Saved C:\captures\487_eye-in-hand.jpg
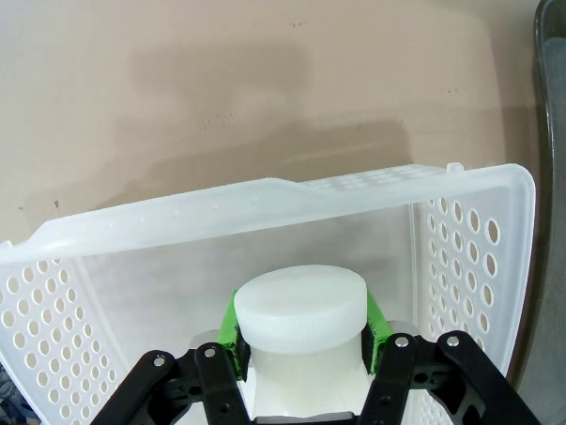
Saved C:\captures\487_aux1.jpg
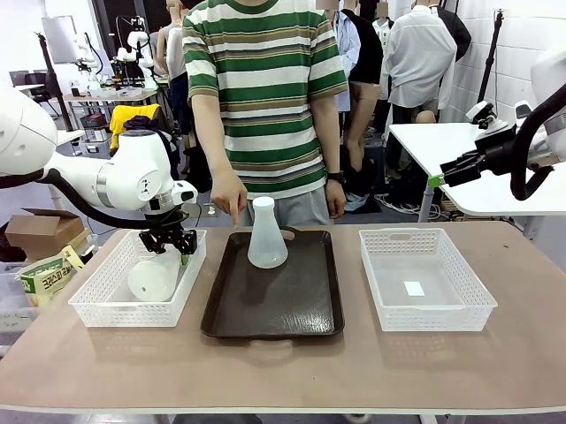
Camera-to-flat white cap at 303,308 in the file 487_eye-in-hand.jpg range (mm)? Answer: 116
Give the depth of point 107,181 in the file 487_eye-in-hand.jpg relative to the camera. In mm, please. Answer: 157
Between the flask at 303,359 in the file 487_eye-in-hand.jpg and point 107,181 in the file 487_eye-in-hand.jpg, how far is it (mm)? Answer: 126
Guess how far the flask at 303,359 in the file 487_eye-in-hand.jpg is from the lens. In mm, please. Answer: 112
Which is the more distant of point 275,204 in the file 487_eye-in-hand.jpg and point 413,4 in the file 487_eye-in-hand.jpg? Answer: point 413,4 in the file 487_eye-in-hand.jpg
